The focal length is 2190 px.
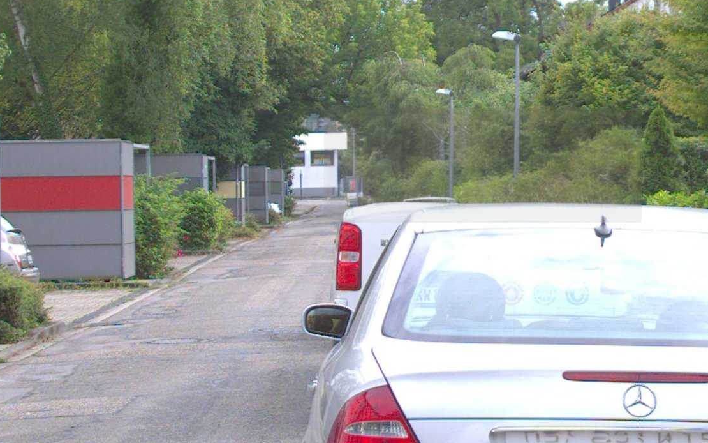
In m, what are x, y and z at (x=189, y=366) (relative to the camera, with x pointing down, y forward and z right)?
(1.23, 18.80, -1.40)

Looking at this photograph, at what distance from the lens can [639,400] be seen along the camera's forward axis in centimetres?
548

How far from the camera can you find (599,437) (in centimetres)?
545

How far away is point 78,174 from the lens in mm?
35193

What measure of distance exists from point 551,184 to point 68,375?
6.74m

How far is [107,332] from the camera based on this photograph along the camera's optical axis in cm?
2456

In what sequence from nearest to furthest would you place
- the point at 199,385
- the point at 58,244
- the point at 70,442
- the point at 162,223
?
the point at 70,442, the point at 199,385, the point at 58,244, the point at 162,223

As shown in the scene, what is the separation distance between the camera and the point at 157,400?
622 inches

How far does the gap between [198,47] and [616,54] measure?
15880mm

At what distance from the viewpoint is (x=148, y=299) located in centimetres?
3112

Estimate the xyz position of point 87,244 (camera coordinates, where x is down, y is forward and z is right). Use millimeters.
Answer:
(373, 35198, -4268)

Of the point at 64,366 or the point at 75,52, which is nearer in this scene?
the point at 64,366

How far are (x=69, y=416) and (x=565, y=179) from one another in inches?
155

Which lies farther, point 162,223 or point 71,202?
point 162,223

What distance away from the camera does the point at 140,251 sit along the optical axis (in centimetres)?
3517

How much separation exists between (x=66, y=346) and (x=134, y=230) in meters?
13.1

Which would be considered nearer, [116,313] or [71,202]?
[116,313]

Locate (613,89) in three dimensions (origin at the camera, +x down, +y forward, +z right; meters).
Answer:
(-2.11, 34.91, 4.17)

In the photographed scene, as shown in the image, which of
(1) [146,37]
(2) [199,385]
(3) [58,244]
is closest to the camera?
(2) [199,385]

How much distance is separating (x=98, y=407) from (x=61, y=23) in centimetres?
3589

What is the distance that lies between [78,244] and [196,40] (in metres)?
14.6

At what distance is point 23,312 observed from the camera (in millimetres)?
22595

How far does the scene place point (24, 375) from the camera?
18850 millimetres
